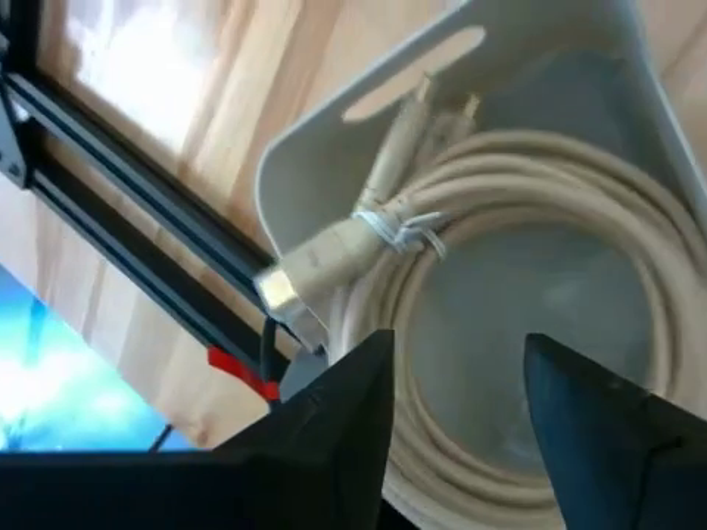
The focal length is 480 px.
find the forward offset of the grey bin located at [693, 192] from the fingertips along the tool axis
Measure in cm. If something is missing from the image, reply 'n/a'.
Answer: 9.3 centimetres
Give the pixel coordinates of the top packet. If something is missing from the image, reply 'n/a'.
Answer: n/a
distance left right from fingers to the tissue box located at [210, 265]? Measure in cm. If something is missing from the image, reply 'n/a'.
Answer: n/a
